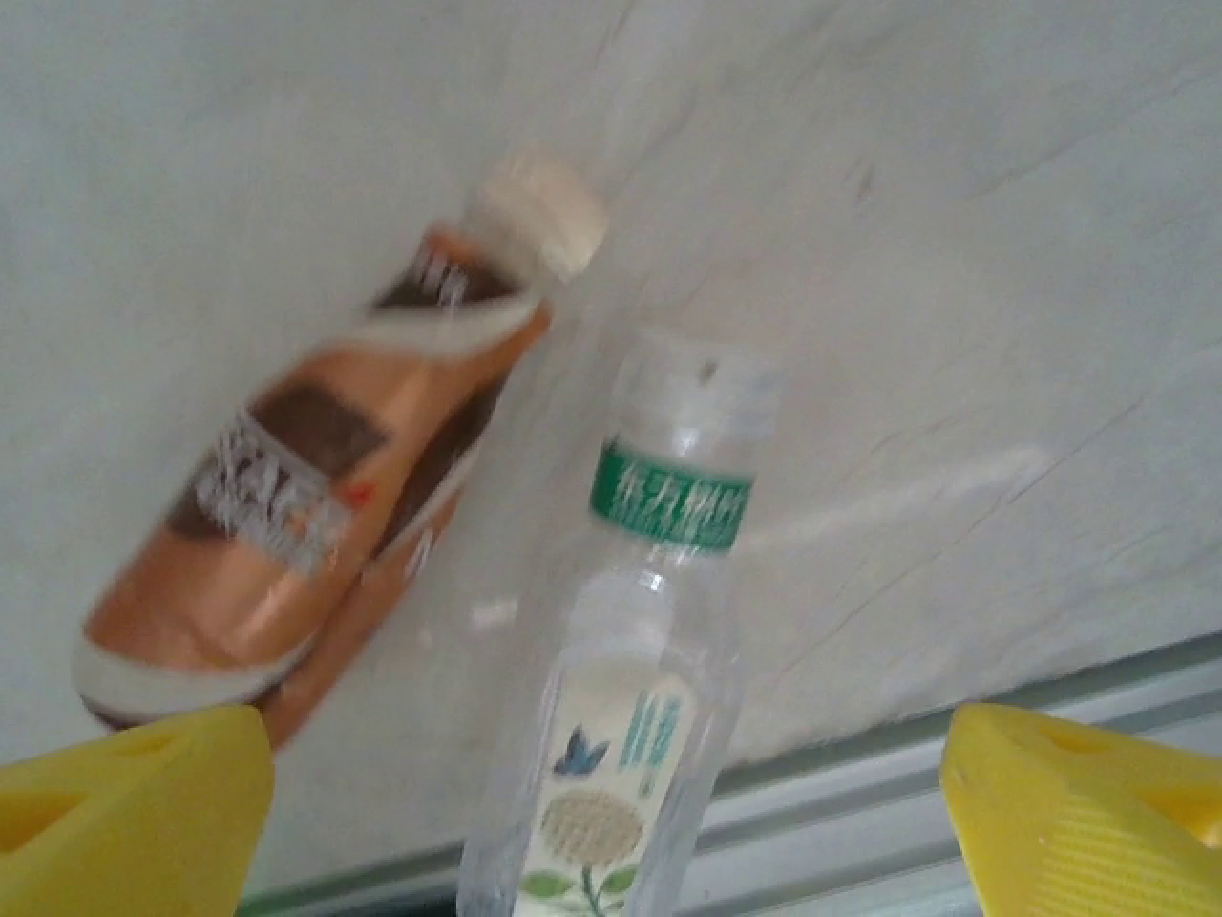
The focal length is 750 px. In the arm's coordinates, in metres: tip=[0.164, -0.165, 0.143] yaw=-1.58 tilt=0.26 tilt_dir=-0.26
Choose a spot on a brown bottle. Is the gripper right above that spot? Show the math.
Brown bottle: at (308, 554)
Where the gripper would land: (576, 516)
Error right in the picture ≈ -0.060 m
Error up in the picture ≈ 0.001 m
Picture right, in the arm's axes = (cos(yaw), sin(yaw)) = (cos(-1.58), sin(-1.58)) = (-0.009, -1.000)
Picture up, in the arm's axes = (-sin(yaw), cos(yaw)) = (1.000, -0.009)
Move = error right · picture right + error up · picture up = -0.060 · (-0.009, -1.000) + 0.001 · (1.000, -0.009) = (0.002, 0.060) m
Goal = tip + move = (0.164, -0.165) + (0.002, 0.060) = (0.166, -0.105) m
Length of the move = √(0.002² + 0.060²) = 0.060 m
Lined up (within 0.02 m)? 0.060 ≥ 0.02, so no
